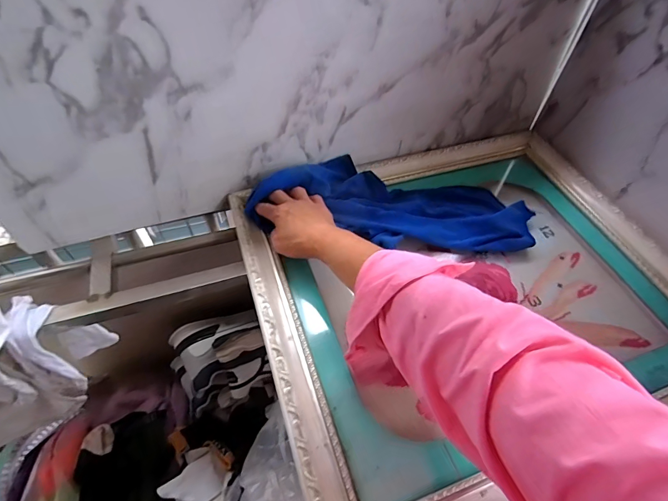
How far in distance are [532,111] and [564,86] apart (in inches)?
2.25

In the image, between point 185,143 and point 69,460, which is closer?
point 185,143

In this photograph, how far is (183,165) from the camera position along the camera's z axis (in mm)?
487

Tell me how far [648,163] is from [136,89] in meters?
0.657

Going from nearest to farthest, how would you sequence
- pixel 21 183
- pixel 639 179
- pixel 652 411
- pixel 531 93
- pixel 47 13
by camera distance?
1. pixel 652 411
2. pixel 47 13
3. pixel 21 183
4. pixel 639 179
5. pixel 531 93

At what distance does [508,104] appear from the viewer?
0.613 m

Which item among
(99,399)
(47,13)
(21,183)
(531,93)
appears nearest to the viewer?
(47,13)

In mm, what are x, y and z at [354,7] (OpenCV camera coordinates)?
(23, -268, 414)

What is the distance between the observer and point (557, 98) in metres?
0.611

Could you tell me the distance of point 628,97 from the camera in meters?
0.517

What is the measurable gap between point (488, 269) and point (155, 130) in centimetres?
45.3

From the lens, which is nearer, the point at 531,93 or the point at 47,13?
the point at 47,13

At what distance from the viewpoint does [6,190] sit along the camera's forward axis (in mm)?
429

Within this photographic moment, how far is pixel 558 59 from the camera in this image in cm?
58.6

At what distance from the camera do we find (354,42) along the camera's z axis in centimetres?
44.4

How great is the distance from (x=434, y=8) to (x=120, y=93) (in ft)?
1.223

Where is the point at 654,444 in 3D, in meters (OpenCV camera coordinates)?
(0.150, 0.090, 0.168)

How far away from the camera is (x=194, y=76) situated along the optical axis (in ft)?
1.357

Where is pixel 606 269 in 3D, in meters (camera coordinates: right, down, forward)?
(0.371, 0.026, 0.496)

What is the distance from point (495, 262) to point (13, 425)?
76.2 cm

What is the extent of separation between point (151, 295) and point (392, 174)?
0.386 metres

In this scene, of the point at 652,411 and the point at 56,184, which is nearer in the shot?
the point at 652,411

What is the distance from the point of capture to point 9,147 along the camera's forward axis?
1.319 ft
